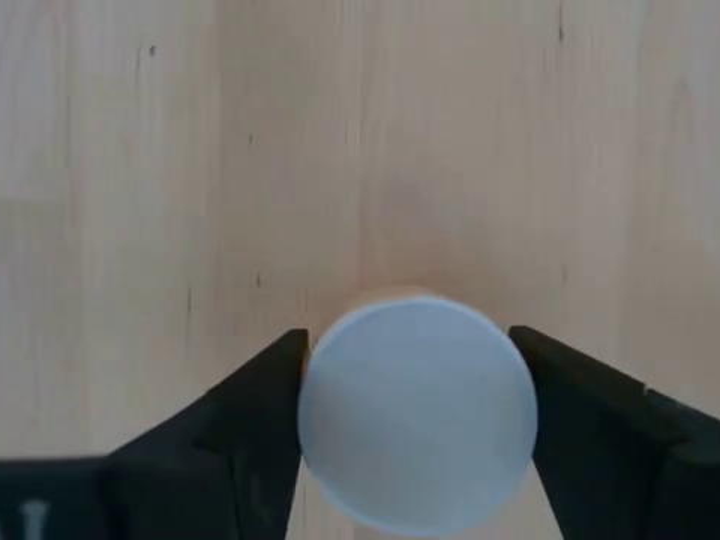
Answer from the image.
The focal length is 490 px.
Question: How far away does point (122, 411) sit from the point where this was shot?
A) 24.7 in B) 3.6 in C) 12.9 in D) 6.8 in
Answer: D

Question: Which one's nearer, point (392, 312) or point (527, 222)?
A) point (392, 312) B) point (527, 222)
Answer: A

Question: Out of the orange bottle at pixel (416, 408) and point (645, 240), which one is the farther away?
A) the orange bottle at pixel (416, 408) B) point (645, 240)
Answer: B

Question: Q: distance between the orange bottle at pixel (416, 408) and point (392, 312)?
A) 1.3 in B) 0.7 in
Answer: B

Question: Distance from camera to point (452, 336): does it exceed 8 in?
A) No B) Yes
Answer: A

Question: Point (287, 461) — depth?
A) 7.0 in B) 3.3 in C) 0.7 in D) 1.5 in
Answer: B

